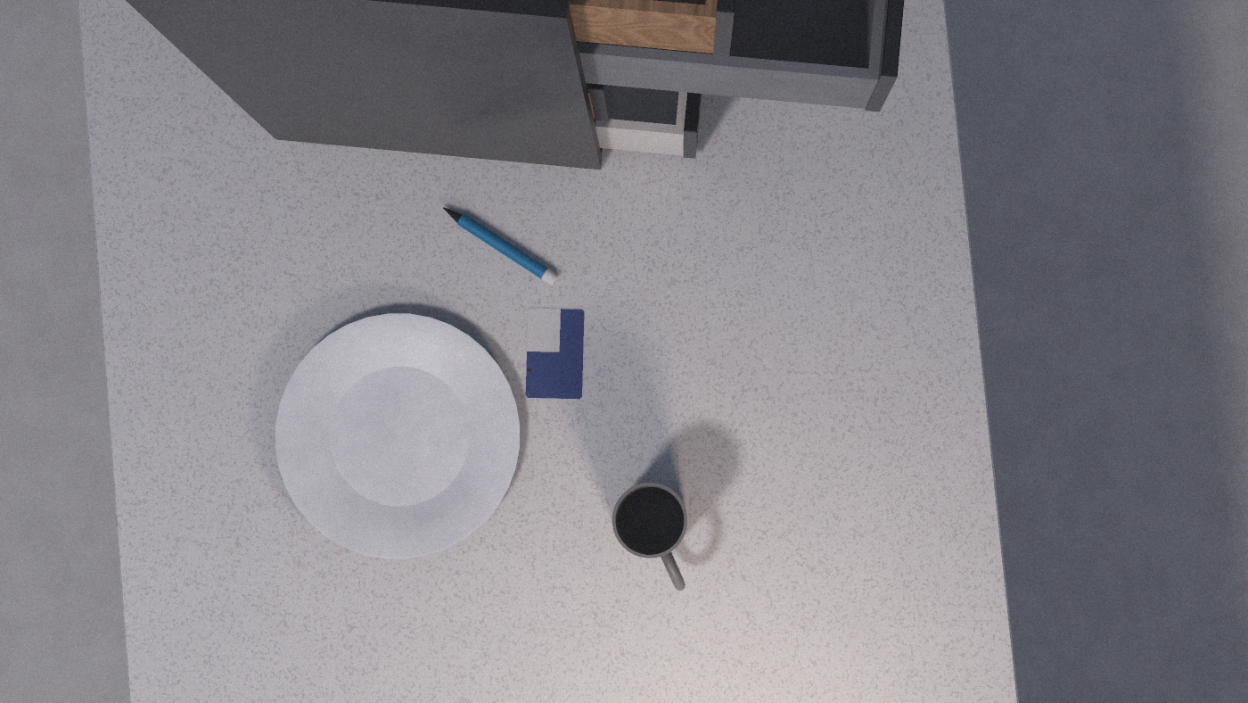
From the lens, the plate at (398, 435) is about 2.06 meters away.
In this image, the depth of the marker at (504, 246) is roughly 2.07 meters.
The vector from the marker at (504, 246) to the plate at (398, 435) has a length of 0.21 meters.
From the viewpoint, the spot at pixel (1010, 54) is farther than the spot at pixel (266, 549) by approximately 0.67 meters.
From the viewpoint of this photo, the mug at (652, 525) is 2.05 meters away.
